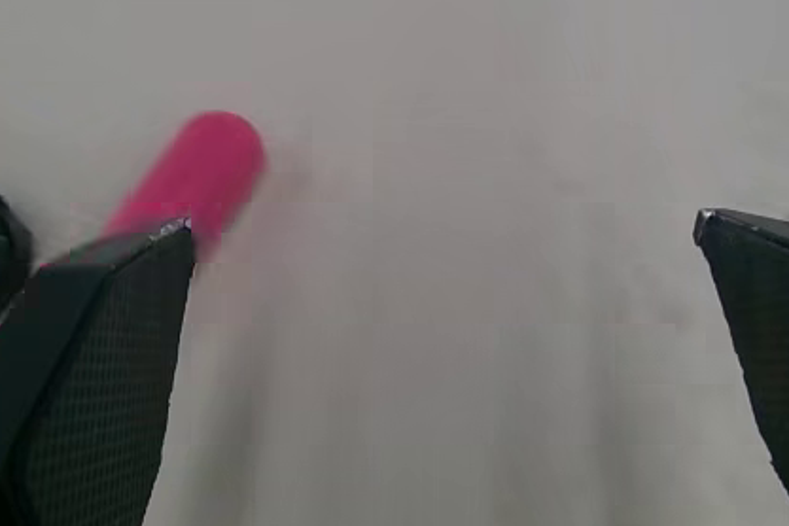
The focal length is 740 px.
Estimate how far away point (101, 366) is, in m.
0.068
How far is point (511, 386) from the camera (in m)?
0.173
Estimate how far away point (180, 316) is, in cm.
9.6
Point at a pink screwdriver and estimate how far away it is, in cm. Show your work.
Position in the image: (193, 180)
Opposite edges: (155, 162), (235, 219)
Size in pixels = sqrt((235 - 155)^2 + (219 - 162)^2) = 98 px
Physical size: about 2.5 cm
Distance = focal length * physical size / size in pixels = 740 * 2.5 / 98 = 18.9 cm
